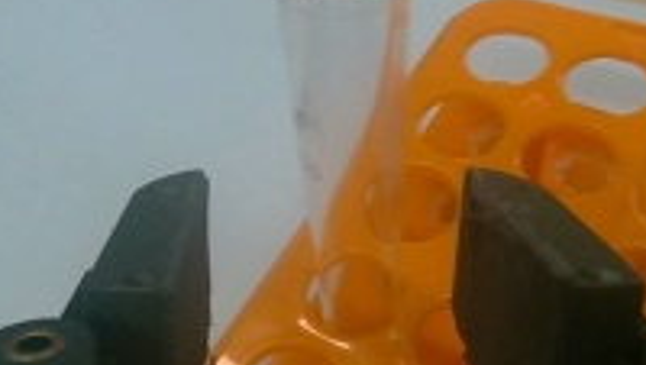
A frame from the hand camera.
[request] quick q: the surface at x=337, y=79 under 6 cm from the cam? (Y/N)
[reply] N.
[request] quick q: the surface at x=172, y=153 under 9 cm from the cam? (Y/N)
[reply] N.
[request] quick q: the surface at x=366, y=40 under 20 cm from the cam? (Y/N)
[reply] Y.
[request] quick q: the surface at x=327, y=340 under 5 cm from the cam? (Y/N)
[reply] N.
